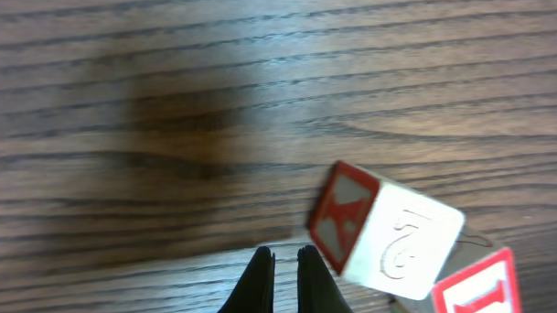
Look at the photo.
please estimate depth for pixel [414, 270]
about 8.6 cm

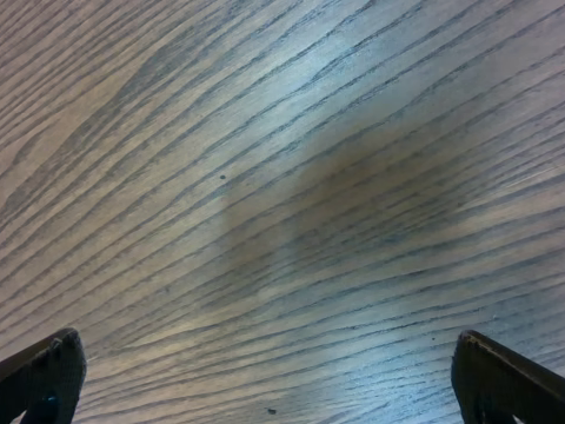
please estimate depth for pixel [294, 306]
about 18.0 cm

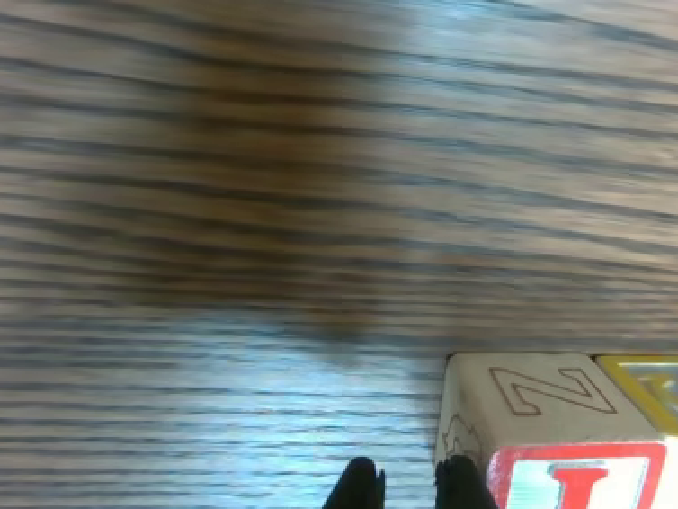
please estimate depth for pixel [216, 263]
about 10.5 cm

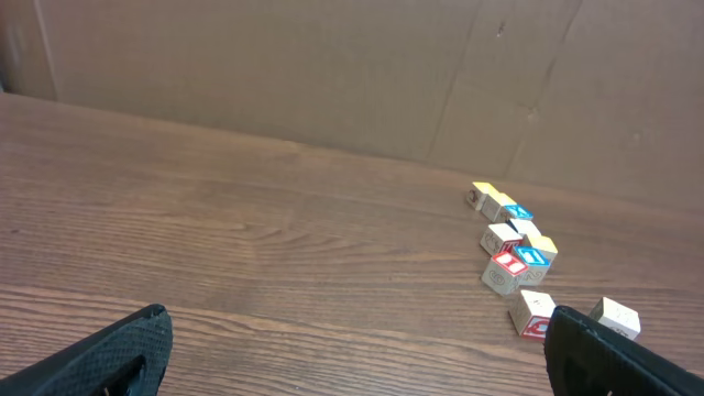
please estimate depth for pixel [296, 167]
about 52.8 cm

